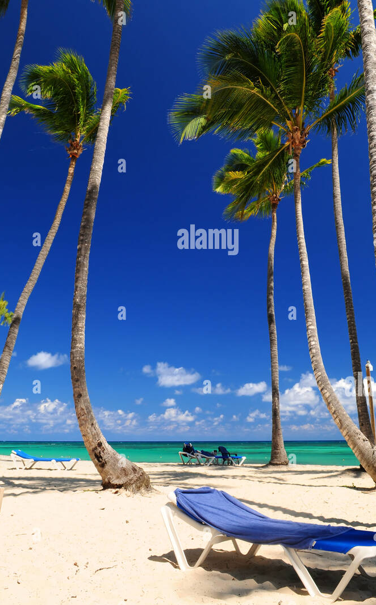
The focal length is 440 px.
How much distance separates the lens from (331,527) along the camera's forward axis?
3.81m

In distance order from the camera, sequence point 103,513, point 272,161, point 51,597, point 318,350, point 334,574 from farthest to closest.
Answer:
1. point 272,161
2. point 318,350
3. point 103,513
4. point 334,574
5. point 51,597

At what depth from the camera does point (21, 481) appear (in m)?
10.1

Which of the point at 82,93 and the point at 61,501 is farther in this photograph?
the point at 82,93

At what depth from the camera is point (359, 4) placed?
266 inches

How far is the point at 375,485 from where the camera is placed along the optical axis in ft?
29.0

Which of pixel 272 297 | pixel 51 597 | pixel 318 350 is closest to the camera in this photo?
pixel 51 597

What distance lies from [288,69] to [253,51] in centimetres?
111

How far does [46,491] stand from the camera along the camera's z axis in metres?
8.27

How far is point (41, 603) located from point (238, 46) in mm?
11600

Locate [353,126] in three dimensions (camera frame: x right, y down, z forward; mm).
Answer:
(4524, -4837, 11581)

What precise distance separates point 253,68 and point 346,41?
2362mm

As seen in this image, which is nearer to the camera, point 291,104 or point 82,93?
point 291,104

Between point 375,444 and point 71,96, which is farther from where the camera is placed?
point 71,96

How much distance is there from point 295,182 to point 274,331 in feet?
19.5

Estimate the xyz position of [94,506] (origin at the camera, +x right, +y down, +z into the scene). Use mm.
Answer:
(-1345, 2942, 6792)

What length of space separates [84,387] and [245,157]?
12.9 metres

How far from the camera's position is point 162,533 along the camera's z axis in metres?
5.60

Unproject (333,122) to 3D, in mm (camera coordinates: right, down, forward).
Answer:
(3917, -4867, 11410)

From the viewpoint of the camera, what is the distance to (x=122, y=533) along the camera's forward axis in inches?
219

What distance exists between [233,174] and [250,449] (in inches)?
1764

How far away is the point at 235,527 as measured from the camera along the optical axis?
4057mm

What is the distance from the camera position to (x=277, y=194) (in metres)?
16.5
